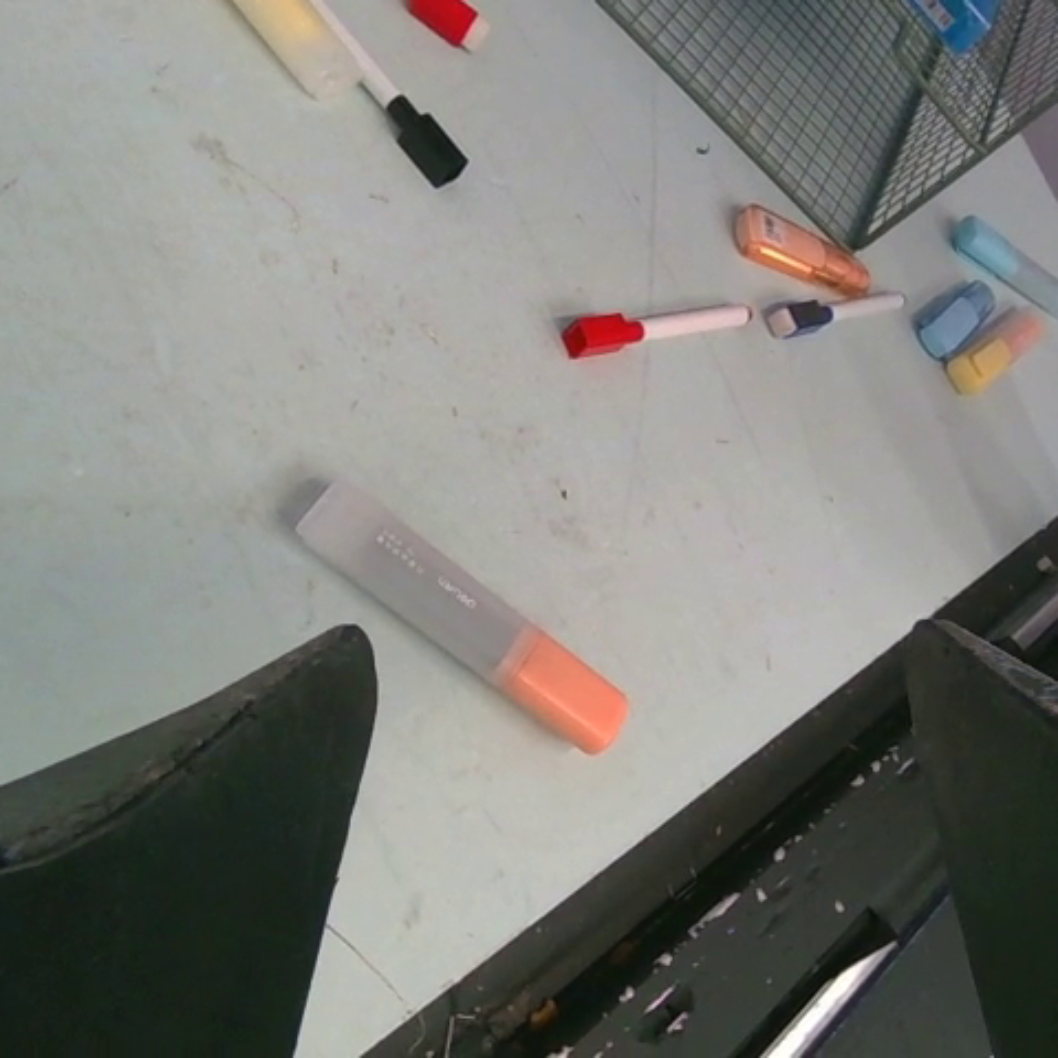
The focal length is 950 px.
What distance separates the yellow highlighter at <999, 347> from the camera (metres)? 0.539 metres
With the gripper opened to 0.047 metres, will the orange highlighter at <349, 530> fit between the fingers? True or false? True
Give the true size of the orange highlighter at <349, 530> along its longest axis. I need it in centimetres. 11.8 centimetres
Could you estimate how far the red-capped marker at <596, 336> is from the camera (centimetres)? 36.3 centimetres
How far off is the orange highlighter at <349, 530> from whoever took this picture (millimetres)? 282 millimetres
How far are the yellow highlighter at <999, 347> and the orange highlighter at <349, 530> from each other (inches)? 15.8 inches
